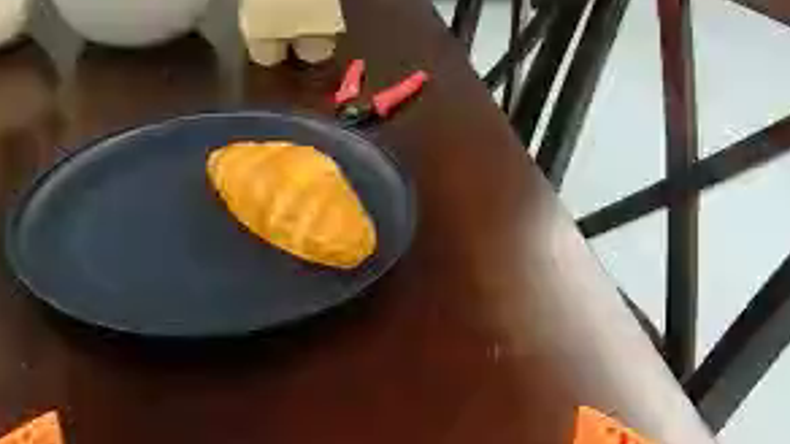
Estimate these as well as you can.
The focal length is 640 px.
Going by the photo, to move the golden croissant at pixel 296,198 to where the round dark blue plate at pixel 104,277 is, would you go right or left?
Answer:
left
Would a finger opening of 10 centimetres be wide enough for the golden croissant at pixel 296,198?
Answer:
yep
To put the round dark blue plate at pixel 104,277 at the golden croissant at pixel 296,198, which way in the frame must it move? Answer with up or down.
Answer:
up
